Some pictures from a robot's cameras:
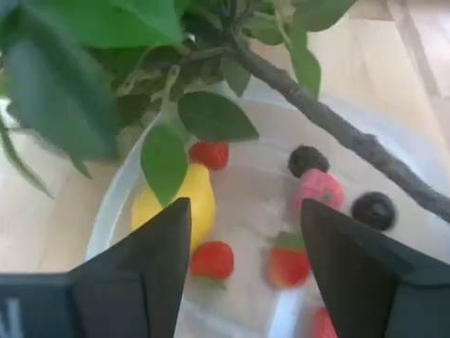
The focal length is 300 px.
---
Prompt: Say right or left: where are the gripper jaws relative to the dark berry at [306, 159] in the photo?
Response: Left.

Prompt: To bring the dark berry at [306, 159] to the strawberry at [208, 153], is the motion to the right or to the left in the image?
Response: Left.

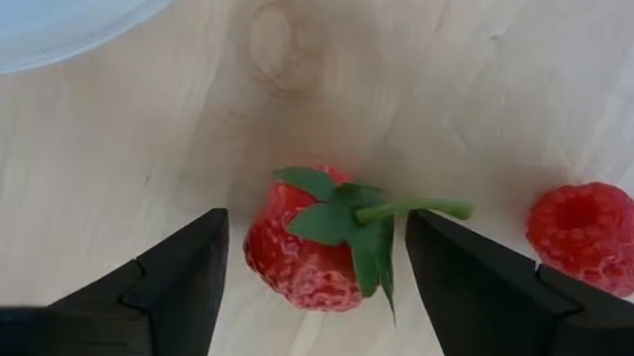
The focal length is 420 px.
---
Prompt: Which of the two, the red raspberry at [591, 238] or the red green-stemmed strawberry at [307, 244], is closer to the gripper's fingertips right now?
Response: The red green-stemmed strawberry.

